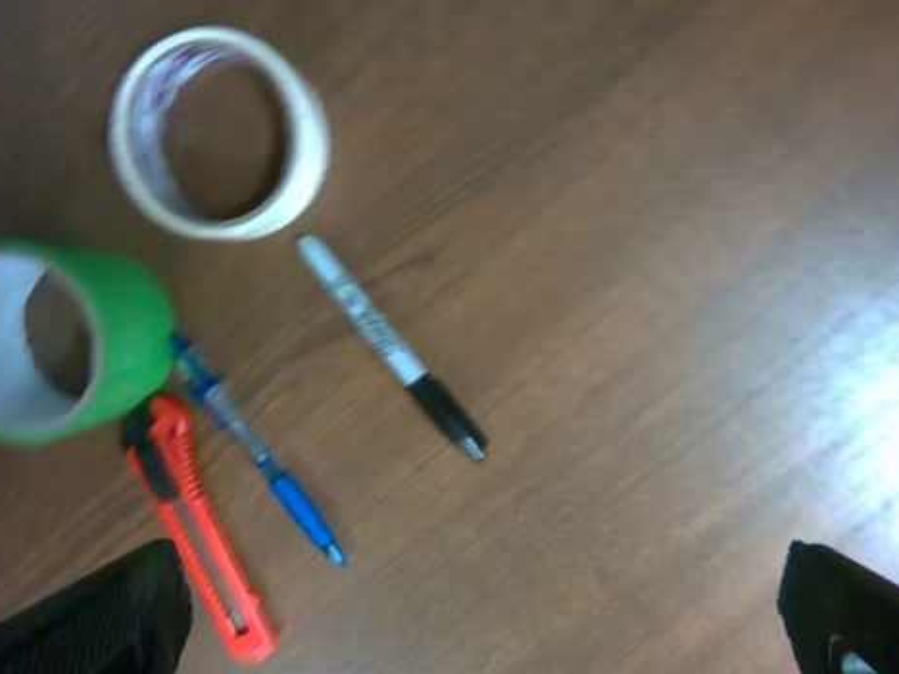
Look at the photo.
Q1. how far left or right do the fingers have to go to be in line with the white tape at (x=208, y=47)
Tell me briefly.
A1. About 5.1 inches to the left, I think.

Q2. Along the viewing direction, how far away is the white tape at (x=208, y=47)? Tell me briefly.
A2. Somewhere near 11.0 inches.

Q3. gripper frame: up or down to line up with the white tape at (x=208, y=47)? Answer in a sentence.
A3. It's up.

